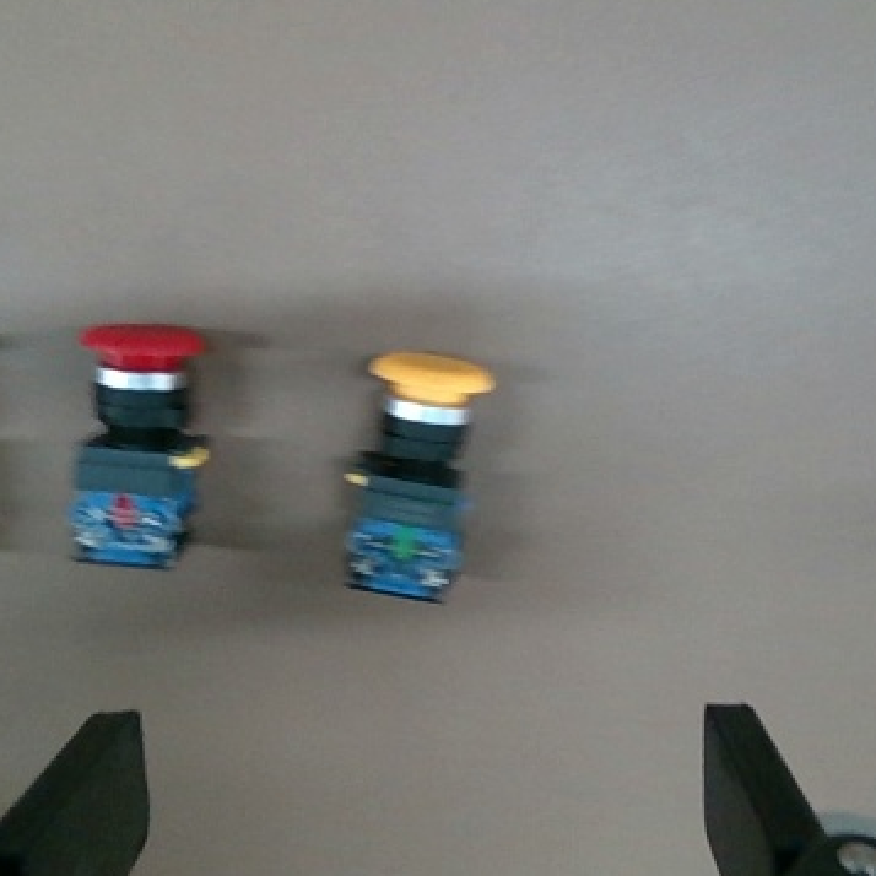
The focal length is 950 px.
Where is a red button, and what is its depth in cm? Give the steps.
Location: (128, 344)
Edges: (87, 348), (204, 348)
Size in the image = 204 - 87 = 117 px
Actual size: about 3.7 cm
Depth = focal length * actual size / size in the image = 950 * 3.7 / 117 = 30.0 cm
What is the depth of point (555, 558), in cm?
34.3
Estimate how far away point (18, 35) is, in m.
0.322
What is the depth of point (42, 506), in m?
0.340
